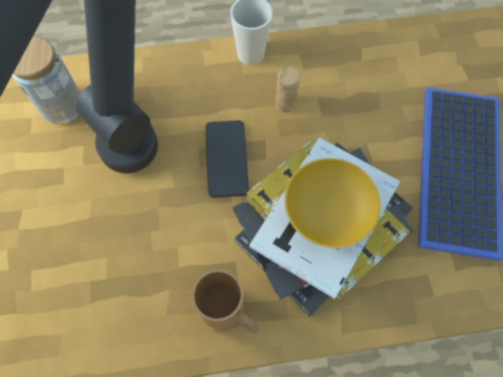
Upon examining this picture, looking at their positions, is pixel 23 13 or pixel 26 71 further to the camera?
pixel 26 71

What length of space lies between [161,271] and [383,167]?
16.18 inches

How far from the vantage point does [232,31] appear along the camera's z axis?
6.597 ft

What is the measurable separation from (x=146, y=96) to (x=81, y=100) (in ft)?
0.596

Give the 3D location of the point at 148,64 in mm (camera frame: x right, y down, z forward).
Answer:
(-192, -233, 928)

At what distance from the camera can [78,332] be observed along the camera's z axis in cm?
74.6

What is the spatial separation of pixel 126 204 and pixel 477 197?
0.579 m

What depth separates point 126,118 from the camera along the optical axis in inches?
28.15

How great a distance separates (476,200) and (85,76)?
28.41 inches

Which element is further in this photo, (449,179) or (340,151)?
(449,179)

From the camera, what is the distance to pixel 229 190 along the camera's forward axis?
32.50 inches

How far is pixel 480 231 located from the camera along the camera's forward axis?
2.605 ft

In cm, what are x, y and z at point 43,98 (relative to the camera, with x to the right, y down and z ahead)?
(-33.4, -14.5, 79.5)

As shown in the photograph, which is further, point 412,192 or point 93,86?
point 412,192

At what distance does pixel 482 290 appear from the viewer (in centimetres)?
77.6

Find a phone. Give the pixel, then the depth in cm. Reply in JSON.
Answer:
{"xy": [226, 159], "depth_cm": 84.7}

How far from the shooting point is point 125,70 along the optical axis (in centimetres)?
65.3

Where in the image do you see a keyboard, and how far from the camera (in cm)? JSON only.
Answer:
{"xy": [460, 175], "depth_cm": 83.0}

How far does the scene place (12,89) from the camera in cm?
90.5
